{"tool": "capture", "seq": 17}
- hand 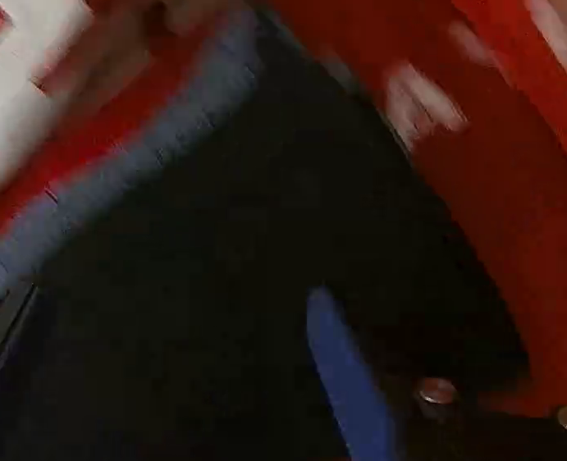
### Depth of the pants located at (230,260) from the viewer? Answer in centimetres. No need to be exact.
20 cm

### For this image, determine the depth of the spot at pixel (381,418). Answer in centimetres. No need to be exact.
8 cm

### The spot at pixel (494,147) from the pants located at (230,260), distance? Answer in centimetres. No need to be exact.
11 cm

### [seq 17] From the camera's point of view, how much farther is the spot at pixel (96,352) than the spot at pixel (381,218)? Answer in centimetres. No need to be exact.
5 cm

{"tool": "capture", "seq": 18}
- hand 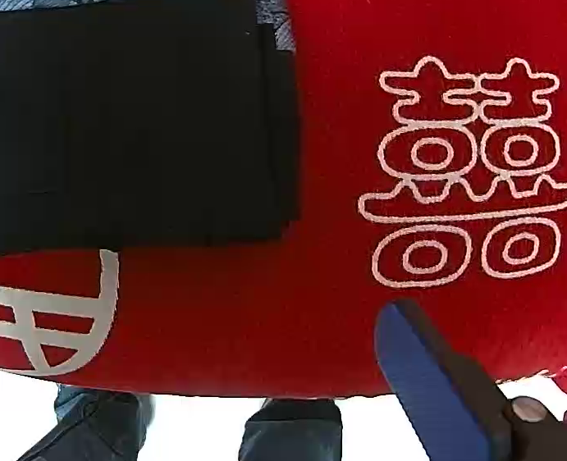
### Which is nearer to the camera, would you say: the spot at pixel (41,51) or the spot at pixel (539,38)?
the spot at pixel (41,51)

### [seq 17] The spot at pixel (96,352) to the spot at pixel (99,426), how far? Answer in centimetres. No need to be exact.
4 cm

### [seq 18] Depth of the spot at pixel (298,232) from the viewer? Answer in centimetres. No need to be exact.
35 cm

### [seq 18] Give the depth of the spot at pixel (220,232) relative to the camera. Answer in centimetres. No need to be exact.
28 cm

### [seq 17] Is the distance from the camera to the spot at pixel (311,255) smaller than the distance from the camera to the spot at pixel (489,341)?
no

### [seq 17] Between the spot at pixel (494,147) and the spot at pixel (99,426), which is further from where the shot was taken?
the spot at pixel (99,426)

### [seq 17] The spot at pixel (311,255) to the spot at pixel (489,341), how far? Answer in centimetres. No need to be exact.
7 cm

